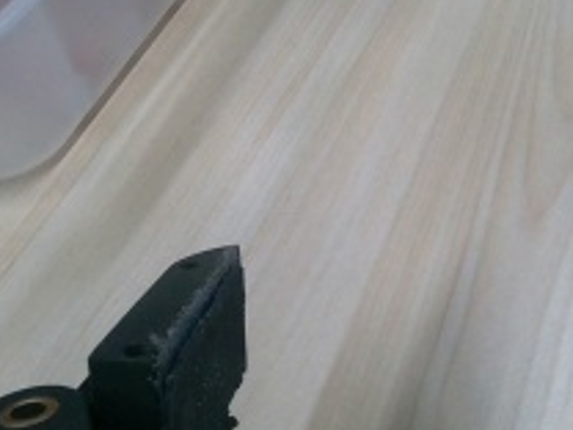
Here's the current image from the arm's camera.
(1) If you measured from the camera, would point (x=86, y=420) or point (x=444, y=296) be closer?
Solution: point (x=86, y=420)
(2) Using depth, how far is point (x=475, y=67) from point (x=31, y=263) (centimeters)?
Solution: 14
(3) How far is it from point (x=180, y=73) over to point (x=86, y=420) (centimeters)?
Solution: 14
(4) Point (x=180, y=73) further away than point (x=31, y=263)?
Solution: yes
